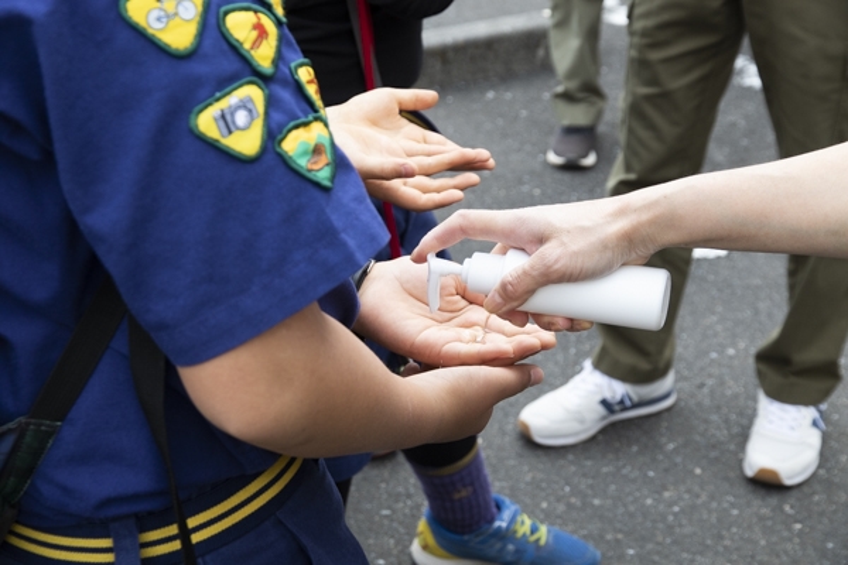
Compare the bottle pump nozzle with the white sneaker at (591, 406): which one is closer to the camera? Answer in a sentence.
That would be the bottle pump nozzle.

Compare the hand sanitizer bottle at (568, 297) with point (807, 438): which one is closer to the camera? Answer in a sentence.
That would be the hand sanitizer bottle at (568, 297).

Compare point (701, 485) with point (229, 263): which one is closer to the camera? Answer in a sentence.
That would be point (229, 263).

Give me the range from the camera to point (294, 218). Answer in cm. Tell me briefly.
90 cm or so.

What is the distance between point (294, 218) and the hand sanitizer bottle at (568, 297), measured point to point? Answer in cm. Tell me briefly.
~29 cm

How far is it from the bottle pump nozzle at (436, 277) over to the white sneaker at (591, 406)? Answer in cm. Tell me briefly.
About 91 cm, straight-line.

